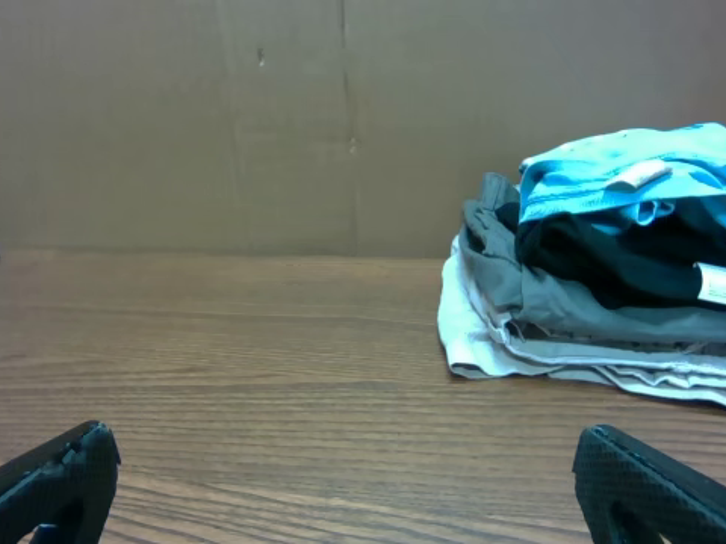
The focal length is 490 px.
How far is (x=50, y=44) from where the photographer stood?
0.591m

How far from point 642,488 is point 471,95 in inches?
22.05

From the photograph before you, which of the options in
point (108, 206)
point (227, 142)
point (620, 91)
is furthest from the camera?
point (108, 206)

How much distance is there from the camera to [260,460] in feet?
1.111

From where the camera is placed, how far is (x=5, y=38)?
0.593 m

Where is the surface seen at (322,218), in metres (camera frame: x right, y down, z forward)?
(-0.054, -0.072, 0.656)

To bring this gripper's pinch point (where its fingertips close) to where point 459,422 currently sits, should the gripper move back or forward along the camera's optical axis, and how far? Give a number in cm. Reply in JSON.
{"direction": "forward", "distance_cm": 27.3}

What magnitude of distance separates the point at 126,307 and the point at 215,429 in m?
0.252

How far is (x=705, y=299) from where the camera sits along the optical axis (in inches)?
14.67

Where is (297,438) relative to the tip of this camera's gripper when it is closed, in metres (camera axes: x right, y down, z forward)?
(-0.044, 0.087, 0.261)

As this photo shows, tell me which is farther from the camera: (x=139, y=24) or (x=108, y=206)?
(x=108, y=206)

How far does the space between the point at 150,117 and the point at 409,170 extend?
33.8 cm

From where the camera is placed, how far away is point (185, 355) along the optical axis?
455 millimetres

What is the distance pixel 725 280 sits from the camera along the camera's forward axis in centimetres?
37.4

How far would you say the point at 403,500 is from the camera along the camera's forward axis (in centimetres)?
30.6

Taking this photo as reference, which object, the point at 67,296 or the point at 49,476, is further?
the point at 67,296

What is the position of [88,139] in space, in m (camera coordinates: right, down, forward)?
(-0.368, -0.177, 0.639)

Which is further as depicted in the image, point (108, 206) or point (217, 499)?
point (108, 206)

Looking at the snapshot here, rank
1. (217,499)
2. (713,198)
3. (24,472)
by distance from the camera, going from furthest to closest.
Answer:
(713,198) → (217,499) → (24,472)

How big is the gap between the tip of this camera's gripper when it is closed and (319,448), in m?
0.270

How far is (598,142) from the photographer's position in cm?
43.9

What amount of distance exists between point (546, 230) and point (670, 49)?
1.055 ft

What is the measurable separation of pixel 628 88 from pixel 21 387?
27.07 inches

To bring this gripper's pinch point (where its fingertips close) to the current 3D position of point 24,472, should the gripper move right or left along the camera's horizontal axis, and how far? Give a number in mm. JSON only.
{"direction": "left", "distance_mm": 45}

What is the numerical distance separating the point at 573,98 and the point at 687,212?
0.810 ft

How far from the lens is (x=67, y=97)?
0.617m

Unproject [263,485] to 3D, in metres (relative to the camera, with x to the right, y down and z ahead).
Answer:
(-0.065, 0.140, 0.318)
